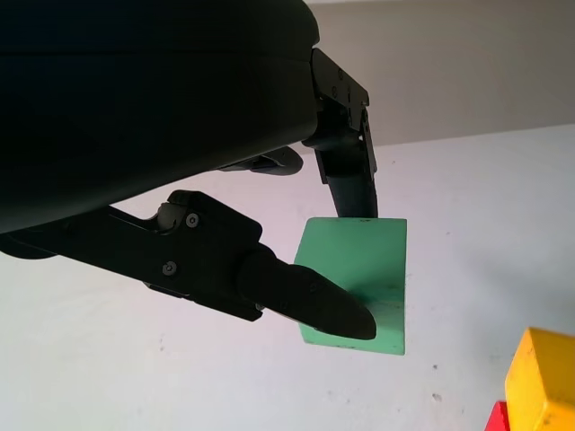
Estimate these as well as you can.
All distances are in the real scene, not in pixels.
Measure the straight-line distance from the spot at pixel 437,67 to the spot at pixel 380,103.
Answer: Estimated: 10.1 cm.
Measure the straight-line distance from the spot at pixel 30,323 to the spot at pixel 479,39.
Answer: Estimated: 69.5 cm.
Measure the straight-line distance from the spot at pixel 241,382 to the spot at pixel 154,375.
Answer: Estimated: 7.3 cm.
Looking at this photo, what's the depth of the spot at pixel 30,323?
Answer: Looks like 35.2 cm.
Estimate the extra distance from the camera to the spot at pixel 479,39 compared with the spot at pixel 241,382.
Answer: Something like 25.8 cm.
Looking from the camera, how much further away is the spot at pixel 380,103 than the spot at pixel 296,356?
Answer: 27.3 cm, approximately.
